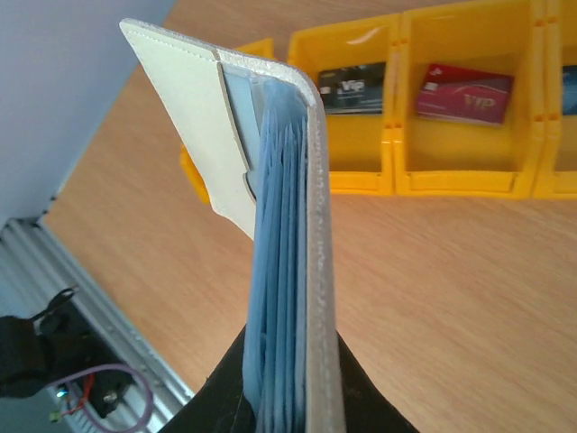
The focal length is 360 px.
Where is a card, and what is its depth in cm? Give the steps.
Position in the image: (455, 94)
Edges: (421, 88), (507, 103)
Span in the image = sqrt((507 - 421)**2 + (103 - 88)**2) = 87 px
Physical span ~ 8.7 cm
Depth = focal length * physical span / span in the image = 360 * 8.7 / 87 = 36.0 cm
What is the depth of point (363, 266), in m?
0.40
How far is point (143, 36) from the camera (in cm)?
11.5
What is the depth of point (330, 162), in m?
0.43
